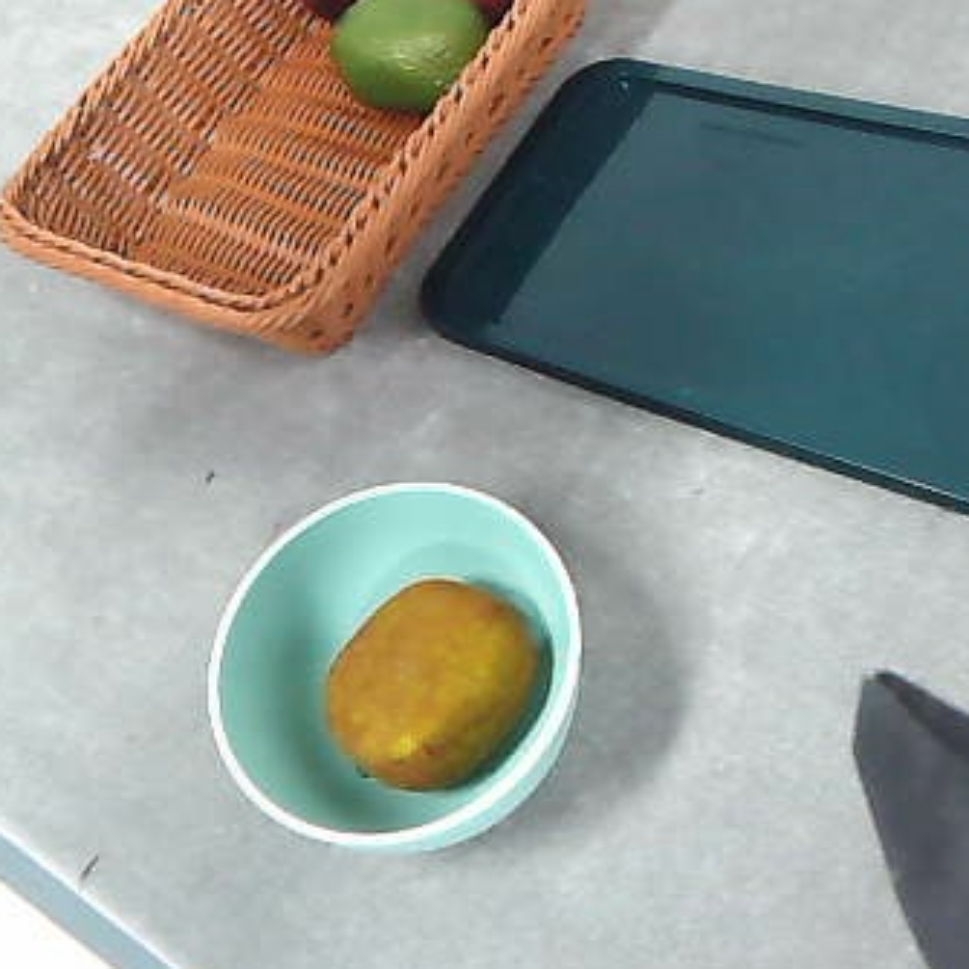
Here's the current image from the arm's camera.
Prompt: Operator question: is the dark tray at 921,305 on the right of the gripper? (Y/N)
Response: Y

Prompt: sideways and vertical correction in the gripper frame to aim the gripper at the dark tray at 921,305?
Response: right 0.195 meters, down 0.064 meters

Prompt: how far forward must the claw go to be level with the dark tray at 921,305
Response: ~0.346 meters

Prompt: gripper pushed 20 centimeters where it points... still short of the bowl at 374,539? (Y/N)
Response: Y

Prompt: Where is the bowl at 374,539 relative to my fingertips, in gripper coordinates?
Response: left 0.001 meters, down 0.134 meters, forward 0.297 meters

